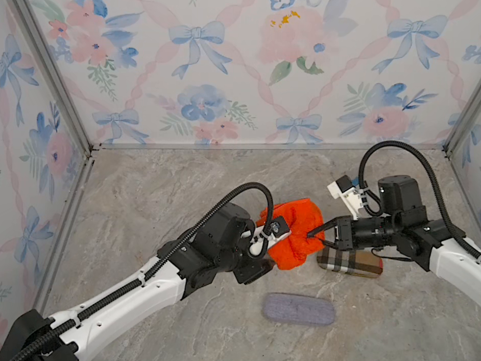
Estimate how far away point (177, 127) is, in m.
1.215
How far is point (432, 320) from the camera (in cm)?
88.7
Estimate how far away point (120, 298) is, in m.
0.494
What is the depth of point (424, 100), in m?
1.136
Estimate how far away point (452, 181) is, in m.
1.155
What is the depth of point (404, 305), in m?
0.908
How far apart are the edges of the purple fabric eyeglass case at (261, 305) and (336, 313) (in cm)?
17.1
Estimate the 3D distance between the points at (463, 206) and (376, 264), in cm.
37.3
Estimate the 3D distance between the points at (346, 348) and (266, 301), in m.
0.203
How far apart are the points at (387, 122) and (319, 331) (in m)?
0.688
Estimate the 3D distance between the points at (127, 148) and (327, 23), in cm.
70.9
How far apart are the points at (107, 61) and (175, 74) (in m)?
0.185
